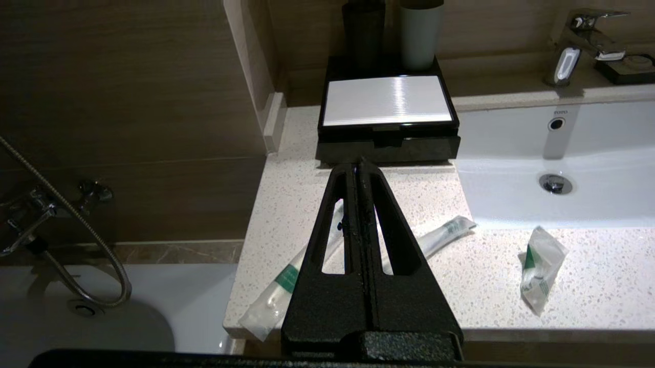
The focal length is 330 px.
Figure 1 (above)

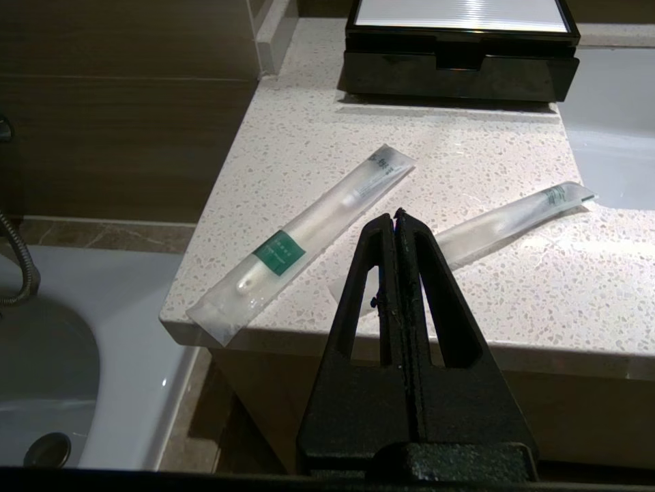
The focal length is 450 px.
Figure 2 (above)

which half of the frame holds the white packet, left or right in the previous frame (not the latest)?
right
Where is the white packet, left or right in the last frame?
left
